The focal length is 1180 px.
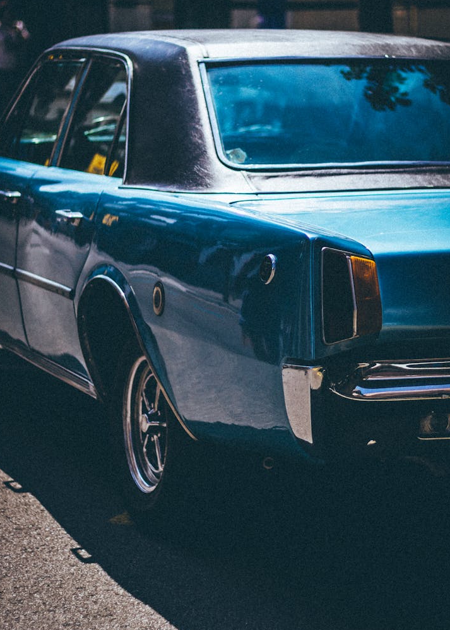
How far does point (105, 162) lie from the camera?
184 inches

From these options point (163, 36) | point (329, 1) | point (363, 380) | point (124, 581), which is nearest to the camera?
point (363, 380)

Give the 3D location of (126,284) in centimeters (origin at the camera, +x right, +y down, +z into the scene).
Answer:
(-33, -10, 393)

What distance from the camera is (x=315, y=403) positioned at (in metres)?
3.07

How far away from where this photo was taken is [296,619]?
3.39 m

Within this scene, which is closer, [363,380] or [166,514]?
[363,380]

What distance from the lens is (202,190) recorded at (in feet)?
12.6

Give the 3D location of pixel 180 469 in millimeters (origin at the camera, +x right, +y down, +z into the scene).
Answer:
(-147, 507, 3853)

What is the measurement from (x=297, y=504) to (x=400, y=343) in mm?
1476

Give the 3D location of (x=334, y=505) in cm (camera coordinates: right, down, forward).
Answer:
(41, 71, 438)

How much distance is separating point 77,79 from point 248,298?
210 cm

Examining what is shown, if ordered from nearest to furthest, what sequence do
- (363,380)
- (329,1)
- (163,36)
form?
(363,380) < (163,36) < (329,1)

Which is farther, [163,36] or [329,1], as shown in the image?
[329,1]

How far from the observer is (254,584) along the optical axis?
367cm

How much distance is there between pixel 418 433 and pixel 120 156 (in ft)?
6.10

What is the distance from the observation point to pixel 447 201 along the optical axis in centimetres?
356

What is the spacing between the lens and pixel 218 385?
348cm

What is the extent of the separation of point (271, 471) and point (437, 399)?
1.07 m

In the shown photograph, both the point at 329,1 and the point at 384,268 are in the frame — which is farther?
the point at 329,1

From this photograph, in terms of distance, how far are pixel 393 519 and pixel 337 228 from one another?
144cm

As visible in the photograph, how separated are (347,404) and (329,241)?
431mm

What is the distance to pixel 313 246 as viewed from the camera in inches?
122

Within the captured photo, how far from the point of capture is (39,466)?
490cm
